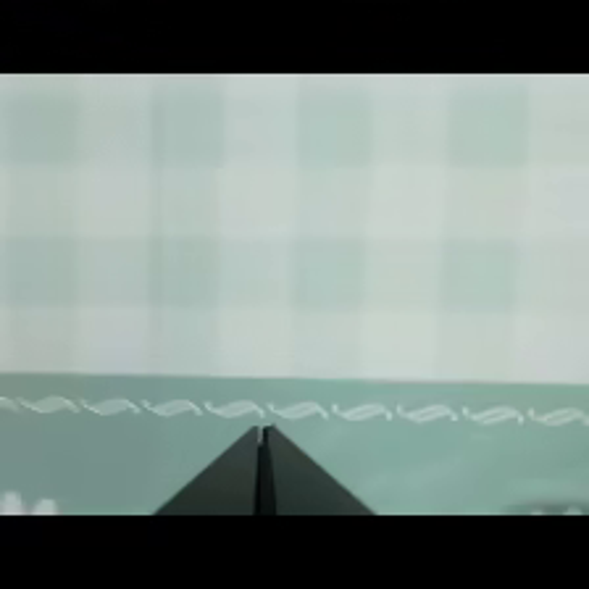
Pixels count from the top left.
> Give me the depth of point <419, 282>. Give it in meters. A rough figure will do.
I'd say 0.34 m.
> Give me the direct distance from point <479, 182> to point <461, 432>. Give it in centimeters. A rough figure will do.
Looks like 14 cm.
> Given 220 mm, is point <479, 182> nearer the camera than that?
no
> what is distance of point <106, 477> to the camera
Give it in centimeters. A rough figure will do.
Its depth is about 37 cm.
